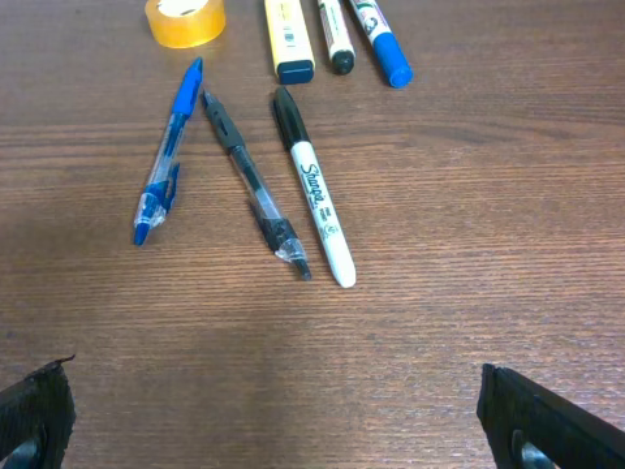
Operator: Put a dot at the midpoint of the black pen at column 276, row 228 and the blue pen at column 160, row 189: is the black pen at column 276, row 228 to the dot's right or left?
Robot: right
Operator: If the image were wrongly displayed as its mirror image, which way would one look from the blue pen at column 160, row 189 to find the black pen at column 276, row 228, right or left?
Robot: left
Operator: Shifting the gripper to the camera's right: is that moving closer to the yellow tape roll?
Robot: no
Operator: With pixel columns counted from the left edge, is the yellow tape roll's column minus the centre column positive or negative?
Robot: negative
